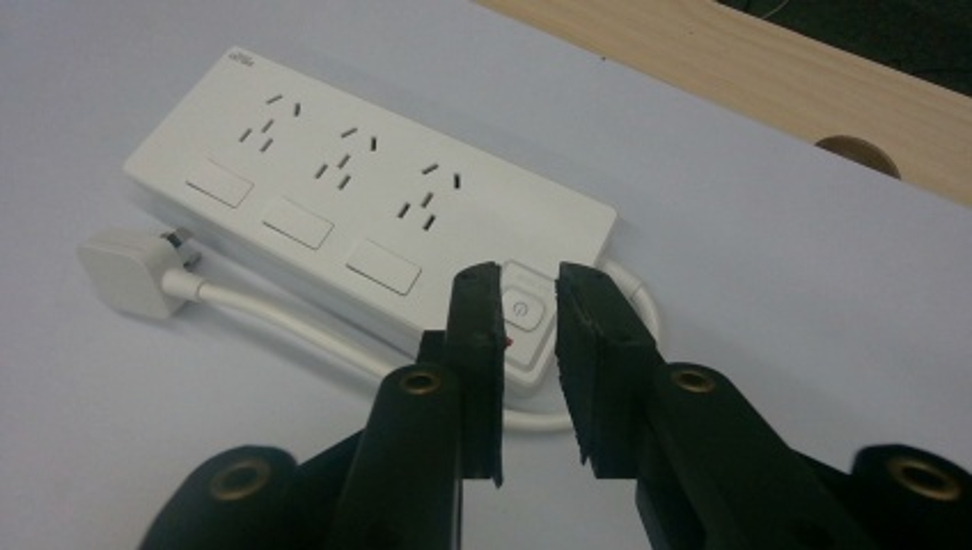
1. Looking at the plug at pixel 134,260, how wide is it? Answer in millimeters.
43 millimeters or so.
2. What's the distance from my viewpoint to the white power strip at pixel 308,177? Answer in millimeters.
222 millimeters or so.
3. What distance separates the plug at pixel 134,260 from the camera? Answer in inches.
7.7 inches, roughly.
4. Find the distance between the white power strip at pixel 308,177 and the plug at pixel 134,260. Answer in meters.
Around 0.075 meters, point to point.
